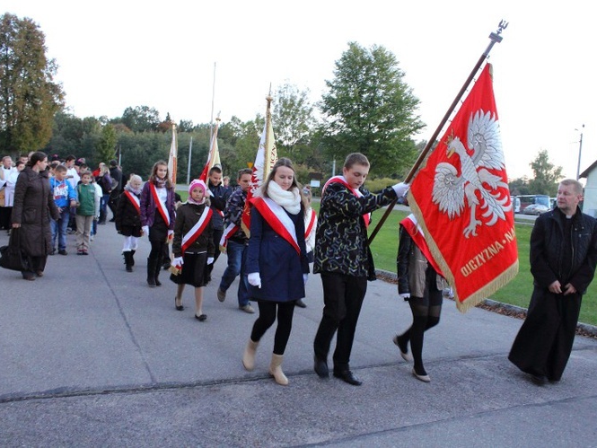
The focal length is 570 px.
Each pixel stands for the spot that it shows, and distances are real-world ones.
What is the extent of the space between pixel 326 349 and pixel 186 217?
120 inches

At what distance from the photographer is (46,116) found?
5071 cm

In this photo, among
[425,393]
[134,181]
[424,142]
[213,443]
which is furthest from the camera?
[424,142]

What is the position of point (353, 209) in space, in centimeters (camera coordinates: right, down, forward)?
(45, -12, 474)

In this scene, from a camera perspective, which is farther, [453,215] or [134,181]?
[134,181]

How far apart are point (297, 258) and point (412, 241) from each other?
45.0 inches

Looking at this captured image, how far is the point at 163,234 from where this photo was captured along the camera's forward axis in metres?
9.20

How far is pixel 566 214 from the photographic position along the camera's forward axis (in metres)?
5.58

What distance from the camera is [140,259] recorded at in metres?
12.0

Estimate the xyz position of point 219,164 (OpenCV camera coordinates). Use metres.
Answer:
(-1.54, -1.15, 11.13)

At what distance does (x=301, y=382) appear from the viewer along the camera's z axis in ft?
16.5

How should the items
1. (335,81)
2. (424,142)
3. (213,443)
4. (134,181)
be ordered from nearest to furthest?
1. (213,443)
2. (134,181)
3. (335,81)
4. (424,142)

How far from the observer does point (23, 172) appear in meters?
8.80

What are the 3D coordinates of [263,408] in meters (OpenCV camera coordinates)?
(-0.27, 1.41, 4.38)

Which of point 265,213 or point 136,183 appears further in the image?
point 136,183

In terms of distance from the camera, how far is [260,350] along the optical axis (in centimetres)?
589

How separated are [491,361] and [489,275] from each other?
52.5 inches

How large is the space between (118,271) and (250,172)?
360cm

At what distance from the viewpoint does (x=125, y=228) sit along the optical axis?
10.3 metres

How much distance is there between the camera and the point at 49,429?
3.76 metres

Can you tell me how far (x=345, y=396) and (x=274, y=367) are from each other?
0.68m

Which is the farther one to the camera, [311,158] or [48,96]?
[311,158]

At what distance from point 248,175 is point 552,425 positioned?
5.21 meters
